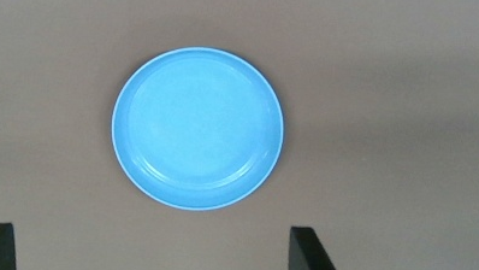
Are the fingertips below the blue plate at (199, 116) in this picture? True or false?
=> true
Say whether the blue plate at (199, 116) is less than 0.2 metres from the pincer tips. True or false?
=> false
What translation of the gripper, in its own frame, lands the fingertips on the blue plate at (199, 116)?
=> right 0.029 metres / down 0.043 metres / forward 0.383 metres
